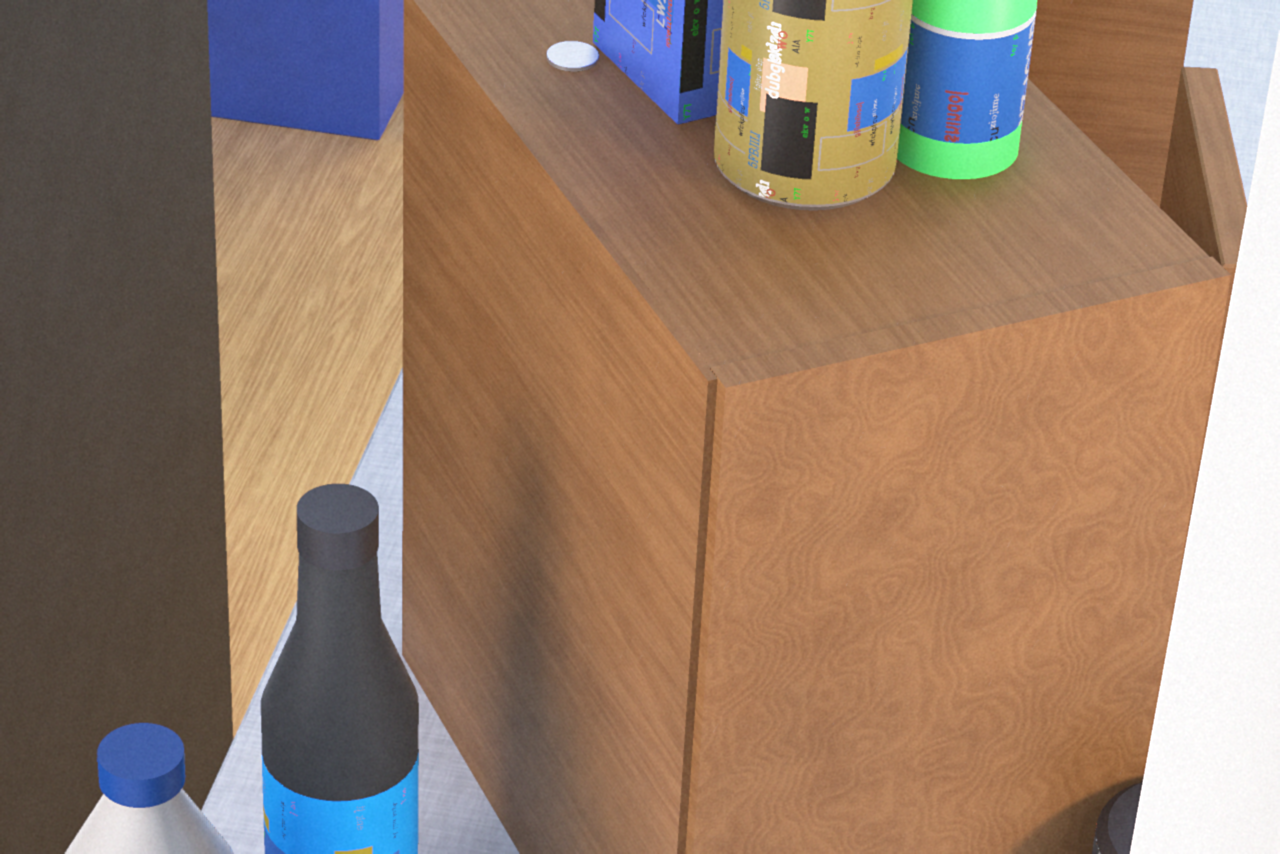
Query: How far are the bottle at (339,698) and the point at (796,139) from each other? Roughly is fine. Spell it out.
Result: One foot
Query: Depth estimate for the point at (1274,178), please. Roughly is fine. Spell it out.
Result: Three feet
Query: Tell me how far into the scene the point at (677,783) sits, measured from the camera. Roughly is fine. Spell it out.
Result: Four feet
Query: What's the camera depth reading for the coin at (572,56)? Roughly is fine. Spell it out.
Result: Four feet
